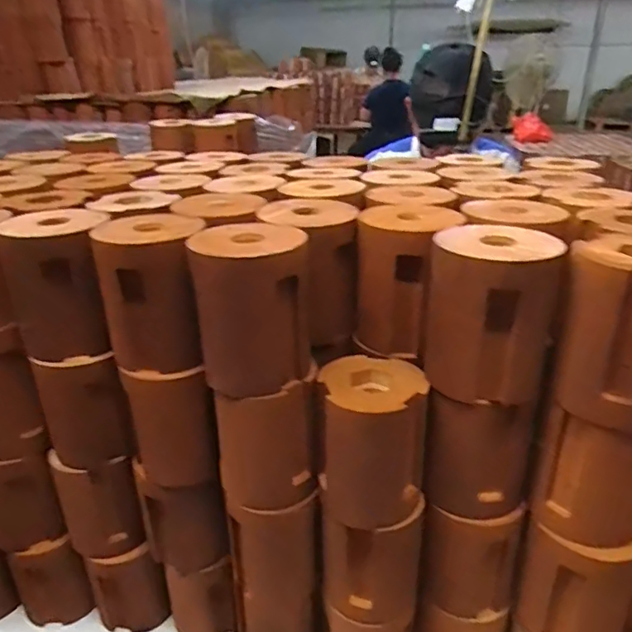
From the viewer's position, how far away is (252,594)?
0.45m

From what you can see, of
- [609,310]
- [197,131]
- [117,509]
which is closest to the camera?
[609,310]

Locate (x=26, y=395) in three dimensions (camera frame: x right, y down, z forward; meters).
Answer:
(-0.243, 0.067, 0.451)

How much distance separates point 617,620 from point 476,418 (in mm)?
201

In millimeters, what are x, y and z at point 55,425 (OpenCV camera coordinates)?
(-206, 87, 425)

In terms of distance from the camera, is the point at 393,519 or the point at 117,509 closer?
the point at 393,519

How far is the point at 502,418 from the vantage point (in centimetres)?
35.8

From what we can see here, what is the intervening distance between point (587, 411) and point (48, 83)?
1482mm

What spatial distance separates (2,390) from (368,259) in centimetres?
32.2

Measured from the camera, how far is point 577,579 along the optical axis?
1.245ft

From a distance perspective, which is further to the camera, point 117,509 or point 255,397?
point 117,509

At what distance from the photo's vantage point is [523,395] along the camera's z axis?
352 millimetres

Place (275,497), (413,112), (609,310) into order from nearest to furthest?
1. (609,310)
2. (275,497)
3. (413,112)

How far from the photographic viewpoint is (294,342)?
14.44 inches

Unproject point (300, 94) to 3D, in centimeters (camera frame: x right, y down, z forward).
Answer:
(-4.9, -71.3, 173.4)

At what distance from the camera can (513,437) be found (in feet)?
1.20

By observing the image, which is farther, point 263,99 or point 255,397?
point 263,99

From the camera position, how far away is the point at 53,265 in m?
0.38

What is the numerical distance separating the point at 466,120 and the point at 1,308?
2.611 feet

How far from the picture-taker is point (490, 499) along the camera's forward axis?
38.5 cm

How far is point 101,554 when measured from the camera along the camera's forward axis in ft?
1.58

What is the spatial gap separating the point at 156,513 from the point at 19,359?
0.17 m

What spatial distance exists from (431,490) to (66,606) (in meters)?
0.38
